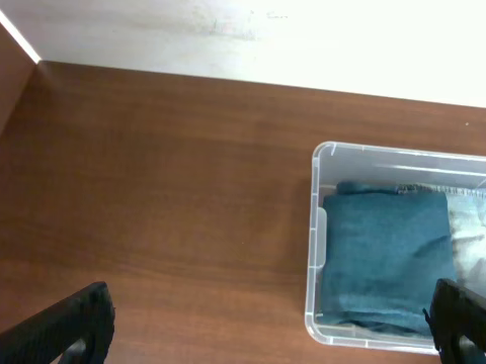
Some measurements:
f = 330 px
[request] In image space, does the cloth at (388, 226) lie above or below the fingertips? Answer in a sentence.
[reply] The cloth at (388, 226) appears above the fingertips in the picture.
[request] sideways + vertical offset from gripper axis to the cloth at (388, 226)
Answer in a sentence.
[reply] The in-plane displacement from the gripper axis to the cloth at (388, 226) amounts to 16.9 centimetres right and 20.7 centimetres down.
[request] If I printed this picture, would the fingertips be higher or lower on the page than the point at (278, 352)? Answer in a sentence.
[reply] The fingertips are higher in the picture.
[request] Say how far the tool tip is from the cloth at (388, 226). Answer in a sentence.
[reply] From the fingertips, the distance to the cloth at (388, 226) comes to 43.7 centimetres.
